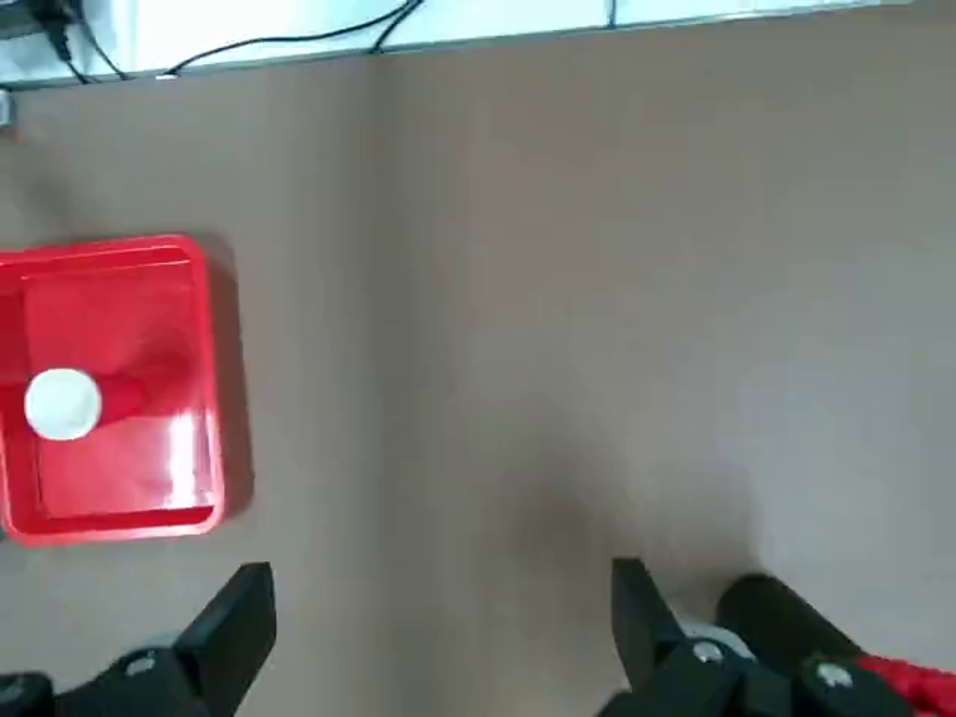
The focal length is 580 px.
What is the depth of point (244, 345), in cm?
66.0
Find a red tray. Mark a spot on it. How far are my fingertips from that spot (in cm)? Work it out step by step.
Where the fingertips would meet: pixel (448, 563), depth: about 15.6 cm
Red tray: pixel (105, 309), depth: about 66.5 cm
Ahead = object depth - fingertip depth = 66.5 - 15.6 = 50.9 cm
Right of the fingertips: about -42.5 cm
Down from the fingertips: about -11.4 cm
Straight-line distance = sqrt(ahead^2 + right^2 + down^2) = sqrt(50.9^2 + (-42.5)^2 + (-11.4)^2) = 67.3 cm
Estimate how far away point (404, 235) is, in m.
0.649
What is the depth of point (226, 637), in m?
0.113
